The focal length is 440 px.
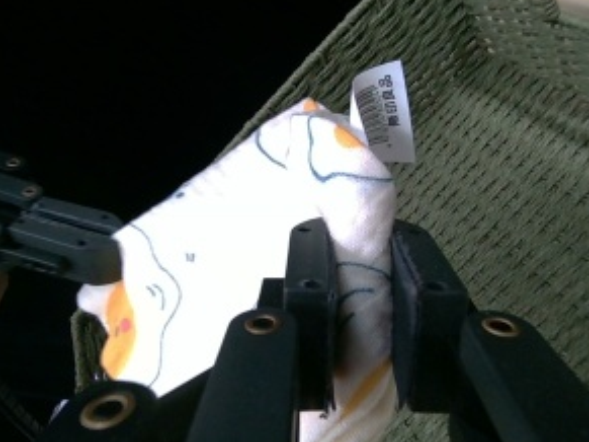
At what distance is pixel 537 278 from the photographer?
25.7 cm

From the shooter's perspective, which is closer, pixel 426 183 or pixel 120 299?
pixel 120 299

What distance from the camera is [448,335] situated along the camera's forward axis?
75mm

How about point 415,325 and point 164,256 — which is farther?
point 164,256

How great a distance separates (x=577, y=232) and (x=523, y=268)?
0.123 ft

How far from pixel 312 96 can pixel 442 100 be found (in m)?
0.121

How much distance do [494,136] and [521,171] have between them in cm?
3.8

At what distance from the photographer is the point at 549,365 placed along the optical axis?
59 millimetres

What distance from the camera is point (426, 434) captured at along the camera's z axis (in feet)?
0.834

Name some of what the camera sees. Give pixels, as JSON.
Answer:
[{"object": "small white tag", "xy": [383, 110]}]

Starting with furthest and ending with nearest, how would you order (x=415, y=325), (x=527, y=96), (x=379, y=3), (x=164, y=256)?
(x=527, y=96)
(x=379, y=3)
(x=164, y=256)
(x=415, y=325)

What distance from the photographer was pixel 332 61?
306mm

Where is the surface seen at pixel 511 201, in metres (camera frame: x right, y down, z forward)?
(0.146, -0.013, 0.290)

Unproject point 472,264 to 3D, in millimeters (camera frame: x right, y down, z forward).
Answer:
(118, 29, 286)

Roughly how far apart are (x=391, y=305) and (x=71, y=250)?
0.425 feet

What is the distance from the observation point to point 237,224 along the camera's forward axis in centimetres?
15.9

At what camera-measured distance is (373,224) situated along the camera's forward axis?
0.103 metres

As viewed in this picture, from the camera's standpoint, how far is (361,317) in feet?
0.296
